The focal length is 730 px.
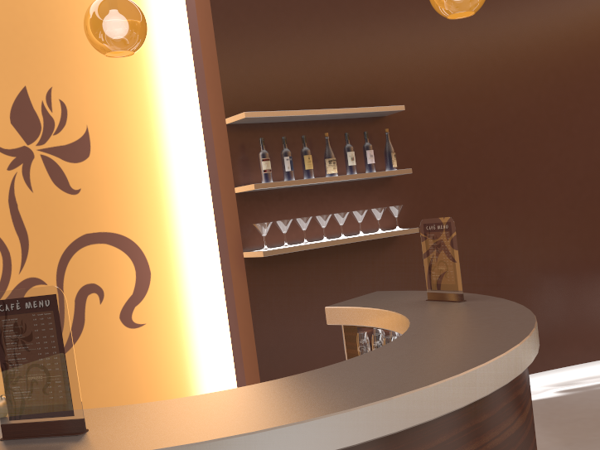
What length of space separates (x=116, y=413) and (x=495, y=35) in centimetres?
457

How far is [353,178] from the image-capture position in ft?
16.3

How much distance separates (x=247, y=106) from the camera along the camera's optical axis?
4876 mm

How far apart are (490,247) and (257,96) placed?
86.2 inches

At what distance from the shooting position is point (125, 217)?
5104mm

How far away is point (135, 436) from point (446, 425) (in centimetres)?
89

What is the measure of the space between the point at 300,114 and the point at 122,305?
5.79 feet

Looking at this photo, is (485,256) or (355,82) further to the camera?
(485,256)

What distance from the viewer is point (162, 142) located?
5339mm

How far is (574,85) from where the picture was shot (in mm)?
5894

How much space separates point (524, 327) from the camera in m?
2.68

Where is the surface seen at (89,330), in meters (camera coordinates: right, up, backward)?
(-1.38, -0.69, -4.87)

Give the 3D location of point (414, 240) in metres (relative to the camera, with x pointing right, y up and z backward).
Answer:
(0.86, -0.12, -5.47)

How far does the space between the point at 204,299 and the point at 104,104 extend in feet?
5.09

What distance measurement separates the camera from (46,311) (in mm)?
2044

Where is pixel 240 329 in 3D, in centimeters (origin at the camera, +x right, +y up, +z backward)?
(-40, -70, -495)

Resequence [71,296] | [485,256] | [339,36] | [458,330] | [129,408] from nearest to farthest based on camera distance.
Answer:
[129,408]
[458,330]
[71,296]
[339,36]
[485,256]

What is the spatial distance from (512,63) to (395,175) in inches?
58.3

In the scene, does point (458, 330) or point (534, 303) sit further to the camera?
point (534, 303)

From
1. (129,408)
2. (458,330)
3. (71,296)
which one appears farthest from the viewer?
(71,296)

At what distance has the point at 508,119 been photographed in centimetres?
576

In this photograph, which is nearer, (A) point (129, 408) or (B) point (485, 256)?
(A) point (129, 408)

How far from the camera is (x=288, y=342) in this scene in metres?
4.95
